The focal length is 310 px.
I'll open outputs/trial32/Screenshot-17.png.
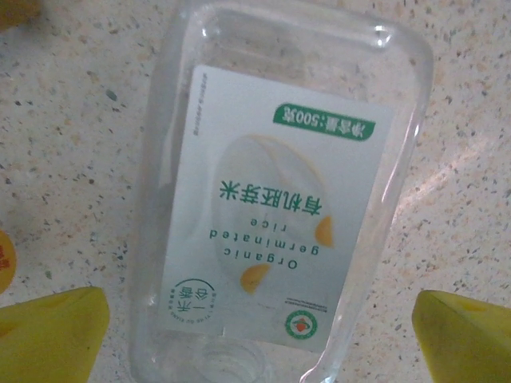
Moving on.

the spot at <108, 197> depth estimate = 0.148 m
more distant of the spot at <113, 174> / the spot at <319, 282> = the spot at <113, 174>
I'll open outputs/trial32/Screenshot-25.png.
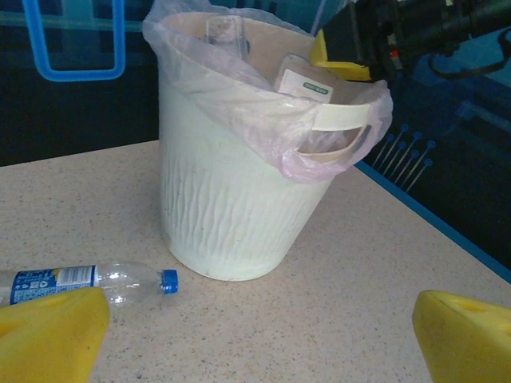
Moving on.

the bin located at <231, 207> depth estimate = 0.339 m
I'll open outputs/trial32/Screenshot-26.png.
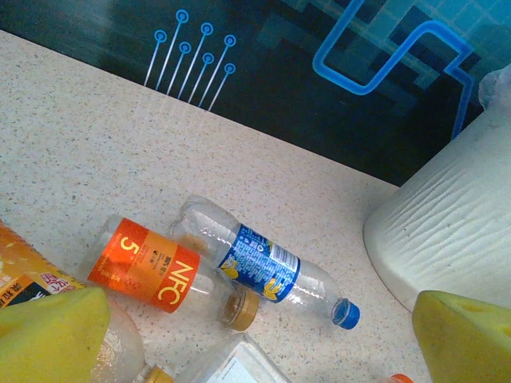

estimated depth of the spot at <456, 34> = 0.484 m
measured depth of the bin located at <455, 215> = 0.363 m
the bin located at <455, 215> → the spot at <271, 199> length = 0.239 m
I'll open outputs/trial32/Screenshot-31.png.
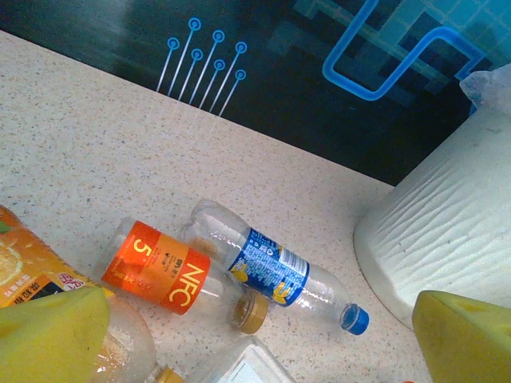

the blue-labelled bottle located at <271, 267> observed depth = 0.317 m
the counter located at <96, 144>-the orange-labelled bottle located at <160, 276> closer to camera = the orange-labelled bottle
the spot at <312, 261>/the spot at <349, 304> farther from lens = the spot at <312, 261>
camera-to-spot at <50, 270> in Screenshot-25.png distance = 0.345 m
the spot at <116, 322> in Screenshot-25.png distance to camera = 0.376 m
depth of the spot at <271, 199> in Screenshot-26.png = 0.472 m
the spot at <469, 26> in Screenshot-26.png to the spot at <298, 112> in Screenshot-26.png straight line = 0.289 m
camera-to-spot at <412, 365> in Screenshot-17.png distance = 0.176 m
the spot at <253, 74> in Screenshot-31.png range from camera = 0.498 m
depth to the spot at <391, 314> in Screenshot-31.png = 0.441 m
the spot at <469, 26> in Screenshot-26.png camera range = 0.477 m
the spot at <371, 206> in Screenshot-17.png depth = 0.155 m
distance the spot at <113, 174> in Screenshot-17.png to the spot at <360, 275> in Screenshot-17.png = 0.134 m
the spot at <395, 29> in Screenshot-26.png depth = 0.470 m
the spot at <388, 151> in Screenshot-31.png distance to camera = 0.638 m
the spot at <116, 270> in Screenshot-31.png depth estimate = 0.246 m
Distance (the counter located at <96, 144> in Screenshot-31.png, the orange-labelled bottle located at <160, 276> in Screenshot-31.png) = 0.211 m
